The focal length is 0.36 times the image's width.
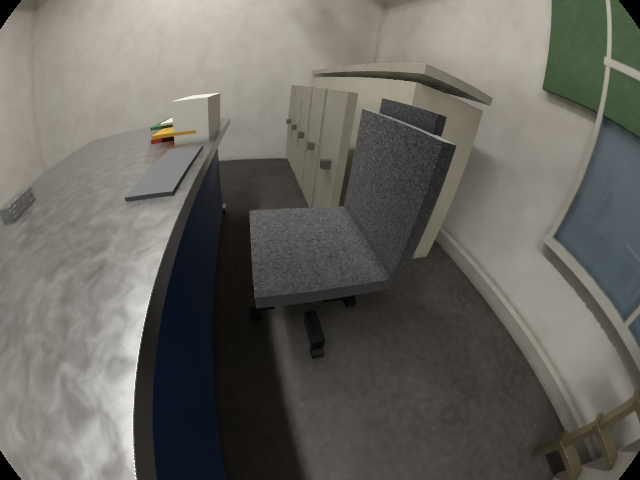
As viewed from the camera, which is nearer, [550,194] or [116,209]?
[116,209]

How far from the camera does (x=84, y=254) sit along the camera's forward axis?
30.8 cm

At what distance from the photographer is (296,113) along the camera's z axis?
7.448 feet

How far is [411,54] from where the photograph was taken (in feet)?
6.368

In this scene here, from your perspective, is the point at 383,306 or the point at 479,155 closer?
the point at 383,306

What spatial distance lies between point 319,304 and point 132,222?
1111 mm

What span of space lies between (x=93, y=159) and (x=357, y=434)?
6.306ft

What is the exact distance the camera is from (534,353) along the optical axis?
96.7 cm

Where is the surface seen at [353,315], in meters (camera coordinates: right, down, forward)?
(0.198, 0.446, 1.304)

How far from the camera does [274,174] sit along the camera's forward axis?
278.8 centimetres

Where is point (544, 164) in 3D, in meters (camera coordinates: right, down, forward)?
(1.485, -0.499, 0.950)

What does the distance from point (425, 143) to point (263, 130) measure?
2.927 metres

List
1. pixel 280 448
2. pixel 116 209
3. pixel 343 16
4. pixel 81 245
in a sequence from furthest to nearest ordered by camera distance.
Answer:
pixel 343 16, pixel 280 448, pixel 116 209, pixel 81 245

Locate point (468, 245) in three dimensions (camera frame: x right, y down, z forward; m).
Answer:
(1.299, 0.048, 1.733)

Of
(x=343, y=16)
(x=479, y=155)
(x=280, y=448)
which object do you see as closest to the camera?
(x=280, y=448)

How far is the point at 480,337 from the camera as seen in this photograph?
1201mm

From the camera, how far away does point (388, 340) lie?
1183 millimetres

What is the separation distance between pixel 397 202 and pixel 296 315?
84.8 centimetres

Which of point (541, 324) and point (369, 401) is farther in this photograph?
point (541, 324)

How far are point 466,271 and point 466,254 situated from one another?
0.496ft

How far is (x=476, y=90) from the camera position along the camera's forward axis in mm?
924

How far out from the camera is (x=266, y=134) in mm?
3026

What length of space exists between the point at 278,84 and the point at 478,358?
359.3 centimetres
